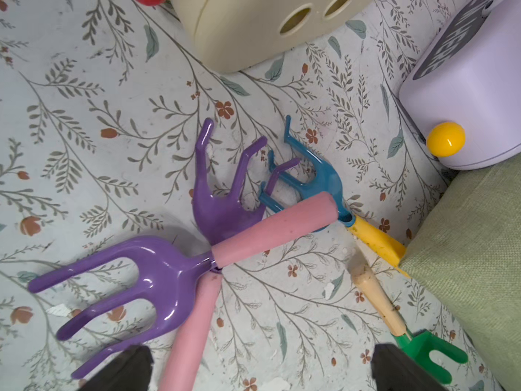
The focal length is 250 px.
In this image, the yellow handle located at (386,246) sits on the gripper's right.
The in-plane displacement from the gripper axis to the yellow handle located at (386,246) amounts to 0.121m to the right and 0.049m down.
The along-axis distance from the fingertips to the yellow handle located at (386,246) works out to 0.148m.
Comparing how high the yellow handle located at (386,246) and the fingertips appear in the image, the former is higher.
